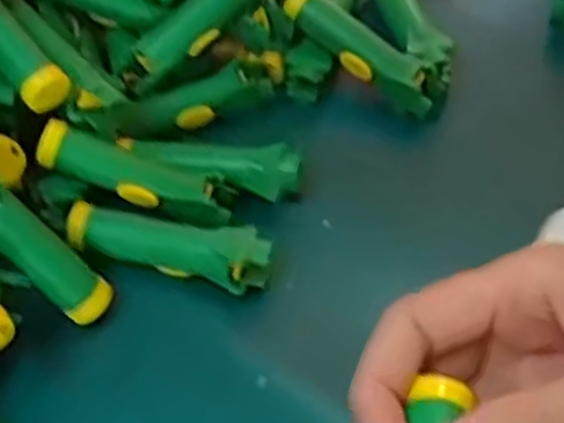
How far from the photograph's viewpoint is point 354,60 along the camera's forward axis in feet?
1.320

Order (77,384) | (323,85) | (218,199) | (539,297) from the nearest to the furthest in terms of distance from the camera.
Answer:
(539,297), (77,384), (218,199), (323,85)

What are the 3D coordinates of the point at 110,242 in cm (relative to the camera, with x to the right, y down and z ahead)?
(-6.8, 1.2, 35.2)

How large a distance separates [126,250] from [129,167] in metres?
0.035

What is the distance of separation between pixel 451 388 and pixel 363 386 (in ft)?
0.082

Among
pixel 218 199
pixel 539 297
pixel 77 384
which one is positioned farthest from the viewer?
pixel 218 199

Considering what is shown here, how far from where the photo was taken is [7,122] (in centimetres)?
37.2

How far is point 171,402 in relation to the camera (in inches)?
13.34

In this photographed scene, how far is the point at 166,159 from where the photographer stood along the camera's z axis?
1.230 feet

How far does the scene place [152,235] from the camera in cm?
35.1

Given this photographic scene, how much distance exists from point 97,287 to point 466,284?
0.153 metres

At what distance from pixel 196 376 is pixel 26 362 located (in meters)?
0.064

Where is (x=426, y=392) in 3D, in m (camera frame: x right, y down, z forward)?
(0.039, 0.049, 0.241)

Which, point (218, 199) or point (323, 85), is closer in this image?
point (218, 199)

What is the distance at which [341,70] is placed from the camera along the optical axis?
1.348 feet

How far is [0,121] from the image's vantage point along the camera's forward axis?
37.1 cm

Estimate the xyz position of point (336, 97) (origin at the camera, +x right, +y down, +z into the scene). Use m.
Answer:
(0.026, -0.053, 0.420)

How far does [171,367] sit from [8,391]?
61 millimetres

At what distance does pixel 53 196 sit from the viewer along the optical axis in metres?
0.364

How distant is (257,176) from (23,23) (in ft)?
0.375

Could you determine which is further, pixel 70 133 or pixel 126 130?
pixel 126 130

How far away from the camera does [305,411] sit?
1.131 ft
